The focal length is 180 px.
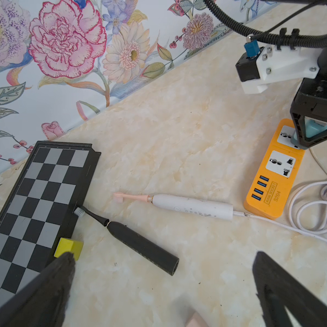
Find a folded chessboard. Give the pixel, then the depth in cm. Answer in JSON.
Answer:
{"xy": [33, 215], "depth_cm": 35.3}

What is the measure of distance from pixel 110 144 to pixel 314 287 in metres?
0.416

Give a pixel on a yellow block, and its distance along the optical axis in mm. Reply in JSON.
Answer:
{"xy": [68, 246], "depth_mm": 316}

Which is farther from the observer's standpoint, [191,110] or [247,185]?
[191,110]

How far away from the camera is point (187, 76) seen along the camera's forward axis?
45.2cm

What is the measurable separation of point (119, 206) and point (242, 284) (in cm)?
23.3

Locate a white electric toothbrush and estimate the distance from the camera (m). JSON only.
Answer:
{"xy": [191, 207], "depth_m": 0.303}

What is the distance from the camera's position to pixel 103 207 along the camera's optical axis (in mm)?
365

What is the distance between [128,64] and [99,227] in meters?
0.356

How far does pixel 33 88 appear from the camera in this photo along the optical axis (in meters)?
0.394

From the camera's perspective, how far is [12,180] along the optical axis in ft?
1.507

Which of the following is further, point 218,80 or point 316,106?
point 218,80

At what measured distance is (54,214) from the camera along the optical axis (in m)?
0.342

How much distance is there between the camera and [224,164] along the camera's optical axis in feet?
1.105

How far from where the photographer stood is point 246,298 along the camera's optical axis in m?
0.253

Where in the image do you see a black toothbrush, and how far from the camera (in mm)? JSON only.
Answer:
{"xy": [140, 246], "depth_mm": 294}

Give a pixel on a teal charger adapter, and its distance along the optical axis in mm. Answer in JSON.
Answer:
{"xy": [313, 130], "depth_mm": 222}

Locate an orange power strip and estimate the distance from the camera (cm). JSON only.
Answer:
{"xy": [273, 172], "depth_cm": 28.0}

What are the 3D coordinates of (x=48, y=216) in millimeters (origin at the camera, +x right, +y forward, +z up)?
(-213, 343, -92)

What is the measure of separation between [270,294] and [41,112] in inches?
20.51

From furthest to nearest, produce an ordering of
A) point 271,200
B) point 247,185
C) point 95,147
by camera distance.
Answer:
point 95,147 > point 247,185 > point 271,200

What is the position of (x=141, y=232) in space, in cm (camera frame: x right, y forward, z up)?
(-3.8, 32.6, -11.4)

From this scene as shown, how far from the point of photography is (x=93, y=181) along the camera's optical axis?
15.61 inches
